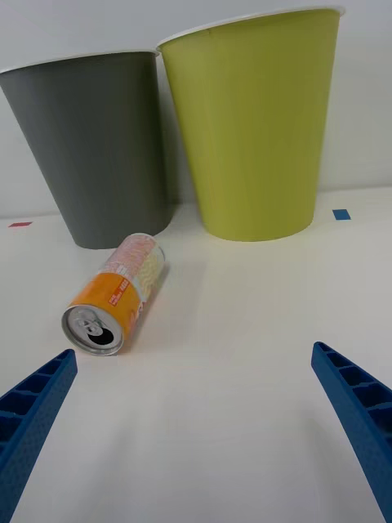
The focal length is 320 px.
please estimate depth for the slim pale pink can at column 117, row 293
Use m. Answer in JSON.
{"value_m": 0.256}
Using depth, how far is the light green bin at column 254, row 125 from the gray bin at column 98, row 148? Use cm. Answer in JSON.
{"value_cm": 18.2}
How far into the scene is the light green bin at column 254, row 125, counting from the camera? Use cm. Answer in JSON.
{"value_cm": 32.9}
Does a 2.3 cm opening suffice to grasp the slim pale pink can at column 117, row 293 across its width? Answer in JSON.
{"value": false}
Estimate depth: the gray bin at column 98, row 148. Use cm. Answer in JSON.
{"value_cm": 37.8}
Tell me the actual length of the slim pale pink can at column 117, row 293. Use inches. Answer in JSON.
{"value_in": 5.1}
